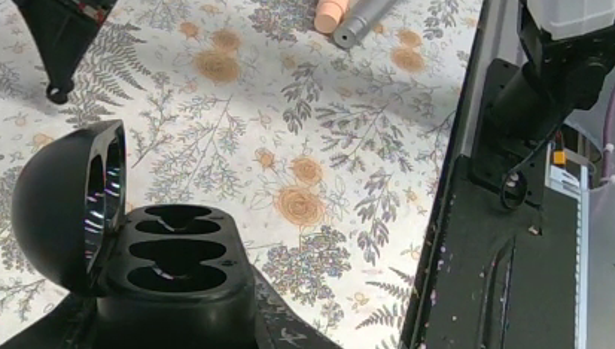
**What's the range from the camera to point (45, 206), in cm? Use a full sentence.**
From the viewpoint of this photo, point (45, 206) is 10.4 centimetres away.

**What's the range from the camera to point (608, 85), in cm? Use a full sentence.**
From the viewpoint of this photo, point (608, 85) is 81.8 centimetres away.

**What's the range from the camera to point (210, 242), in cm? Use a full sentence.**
From the viewpoint of this photo, point (210, 242) is 12.1 centimetres away.

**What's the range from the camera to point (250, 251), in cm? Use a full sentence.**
From the viewpoint of this photo, point (250, 251) is 50.2 centimetres away.

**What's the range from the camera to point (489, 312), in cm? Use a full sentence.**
From the viewpoint of this photo, point (489, 312) is 54.4 centimetres away.

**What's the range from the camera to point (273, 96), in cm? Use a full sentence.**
From the viewpoint of this photo, point (273, 96) is 62.4 centimetres away.

